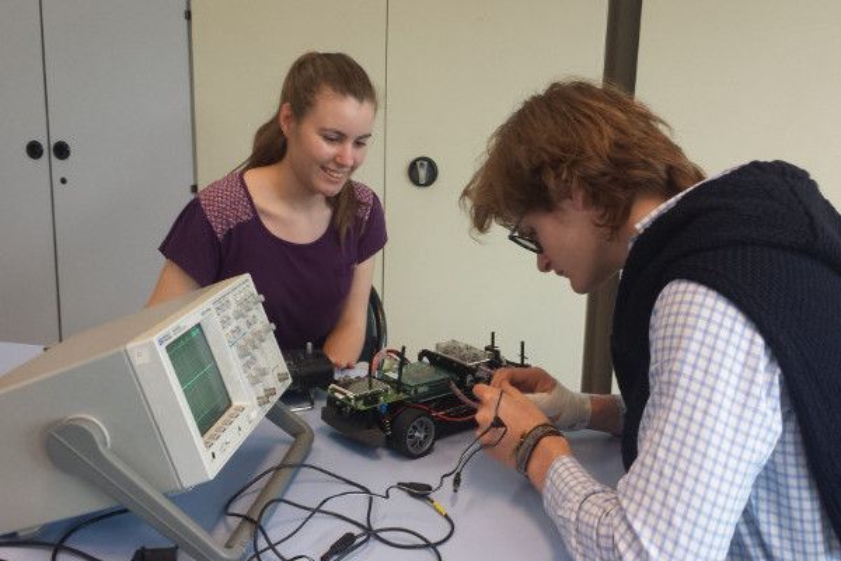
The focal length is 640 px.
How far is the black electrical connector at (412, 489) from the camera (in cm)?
97.8
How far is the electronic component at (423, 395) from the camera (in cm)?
113.0
